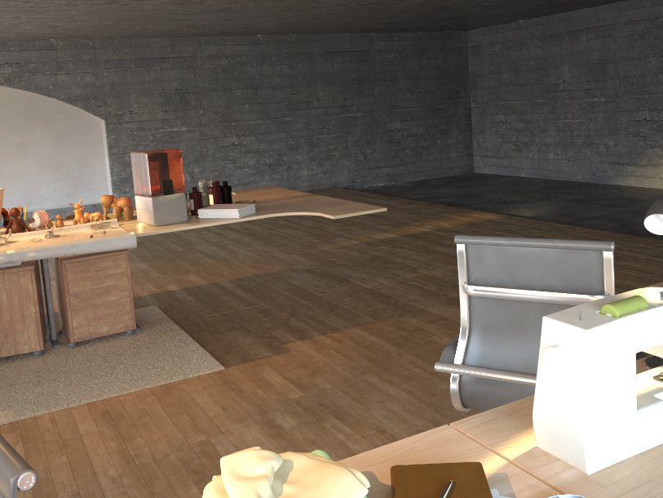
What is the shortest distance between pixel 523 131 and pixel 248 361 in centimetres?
894

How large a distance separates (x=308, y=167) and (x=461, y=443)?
10.4 meters

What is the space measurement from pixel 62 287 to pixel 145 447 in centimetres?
176

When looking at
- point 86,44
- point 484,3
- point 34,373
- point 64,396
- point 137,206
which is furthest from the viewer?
point 86,44

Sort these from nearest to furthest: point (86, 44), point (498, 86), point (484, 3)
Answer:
point (484, 3), point (86, 44), point (498, 86)

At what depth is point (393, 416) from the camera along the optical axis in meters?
3.31

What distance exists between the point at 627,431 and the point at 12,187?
1012 centimetres

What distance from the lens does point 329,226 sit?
27.2 ft

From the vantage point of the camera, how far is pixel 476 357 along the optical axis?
2112 mm

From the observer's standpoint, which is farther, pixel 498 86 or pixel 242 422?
pixel 498 86

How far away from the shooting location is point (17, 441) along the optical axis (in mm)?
3393

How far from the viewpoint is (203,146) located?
10.9 meters

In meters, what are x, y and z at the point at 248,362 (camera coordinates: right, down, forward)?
(-0.47, 0.63, 4.15)

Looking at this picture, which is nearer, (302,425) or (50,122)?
(302,425)

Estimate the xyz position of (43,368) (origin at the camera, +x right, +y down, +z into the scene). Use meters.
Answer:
(-1.66, 0.68, 4.30)

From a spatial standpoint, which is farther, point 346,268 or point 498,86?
point 498,86

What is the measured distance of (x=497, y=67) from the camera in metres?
12.2

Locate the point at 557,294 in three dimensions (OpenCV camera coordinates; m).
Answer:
(0.60, 0.12, 1.92)

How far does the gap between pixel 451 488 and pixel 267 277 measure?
4.94 metres

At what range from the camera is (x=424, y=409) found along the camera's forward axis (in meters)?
3.36

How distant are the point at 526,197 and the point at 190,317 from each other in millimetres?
6099

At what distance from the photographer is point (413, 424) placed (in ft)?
10.5

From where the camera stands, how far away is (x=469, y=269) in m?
2.09
